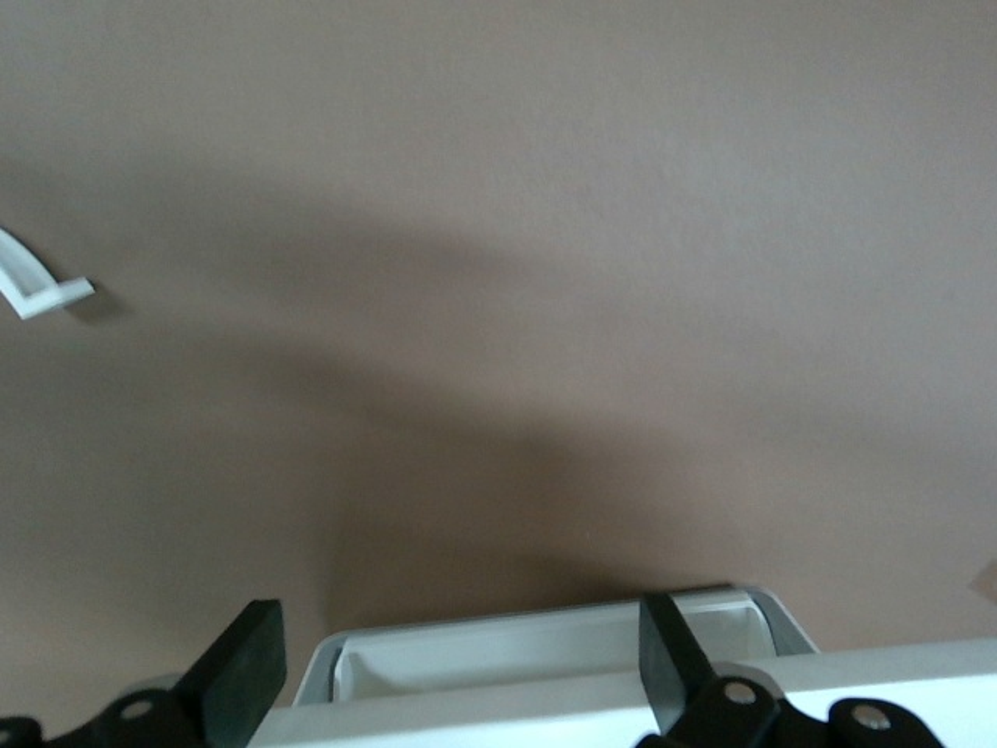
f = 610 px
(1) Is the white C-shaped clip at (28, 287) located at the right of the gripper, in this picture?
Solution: no
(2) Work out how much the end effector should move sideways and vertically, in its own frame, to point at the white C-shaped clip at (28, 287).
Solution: Move the gripper 230 millimetres to the left and 97 millimetres up.
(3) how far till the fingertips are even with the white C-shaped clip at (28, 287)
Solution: Estimated 147 millimetres.
